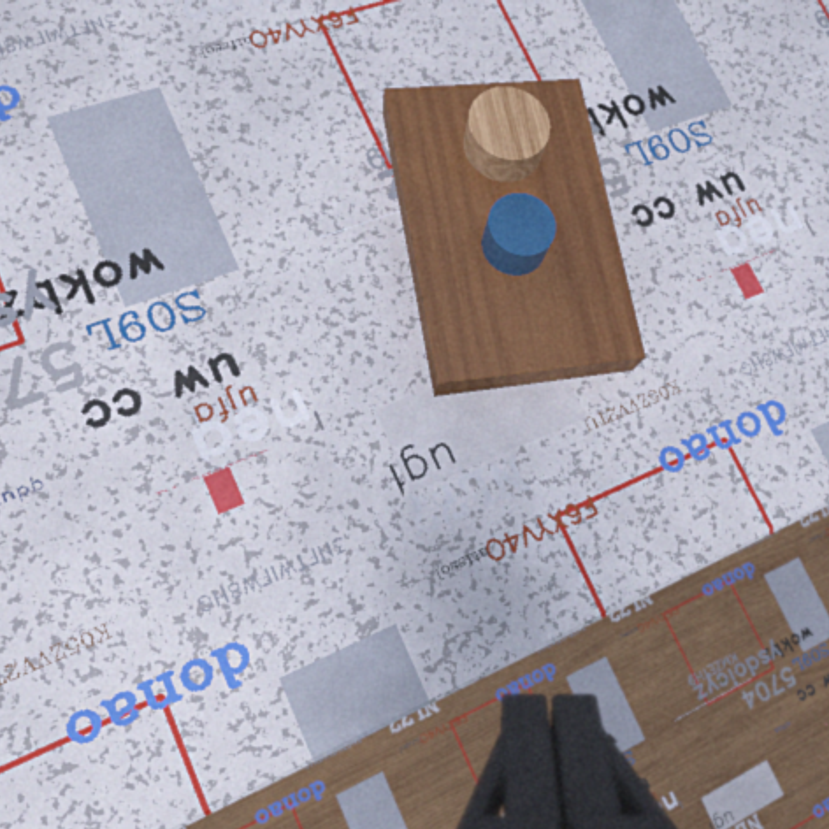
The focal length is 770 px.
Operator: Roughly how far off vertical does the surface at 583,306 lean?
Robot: about 90°
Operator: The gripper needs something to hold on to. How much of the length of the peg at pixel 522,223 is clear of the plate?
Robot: about 1.9 cm
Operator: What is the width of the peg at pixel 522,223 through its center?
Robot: about 3.0 cm
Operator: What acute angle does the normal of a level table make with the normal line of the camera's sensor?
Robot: about 17°
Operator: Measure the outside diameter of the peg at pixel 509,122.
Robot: about 3.7 cm
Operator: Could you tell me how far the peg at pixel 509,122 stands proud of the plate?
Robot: about 1.7 cm
